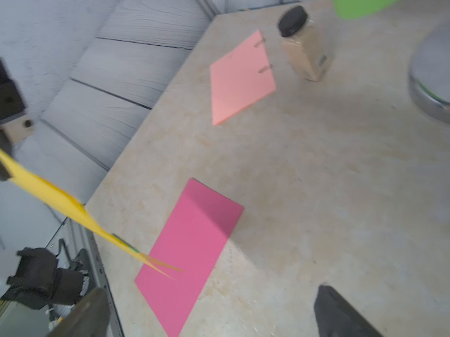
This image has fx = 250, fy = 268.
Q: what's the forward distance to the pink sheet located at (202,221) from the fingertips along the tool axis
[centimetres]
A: 26.0 centimetres
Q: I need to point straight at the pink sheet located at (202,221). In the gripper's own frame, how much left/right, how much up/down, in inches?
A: 0.9 inches to the left, 7.7 inches down
